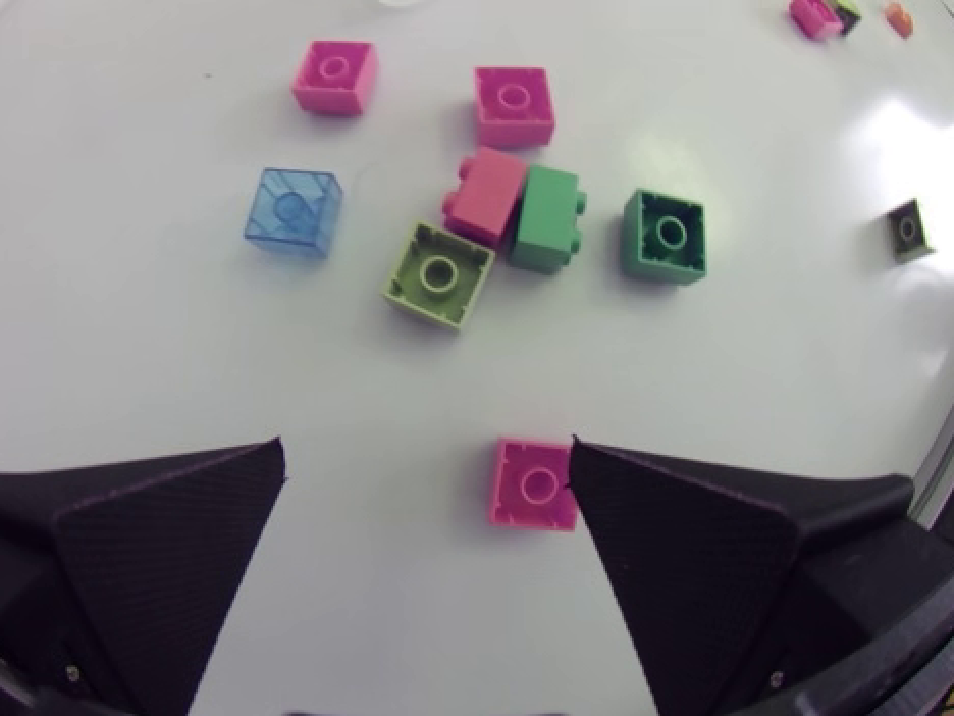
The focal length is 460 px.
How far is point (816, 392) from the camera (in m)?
0.17
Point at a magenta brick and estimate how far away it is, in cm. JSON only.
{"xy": [333, 82], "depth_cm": 18.5}
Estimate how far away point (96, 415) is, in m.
0.19
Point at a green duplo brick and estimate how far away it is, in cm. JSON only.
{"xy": [547, 245], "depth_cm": 15.5}
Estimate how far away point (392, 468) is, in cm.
17.9
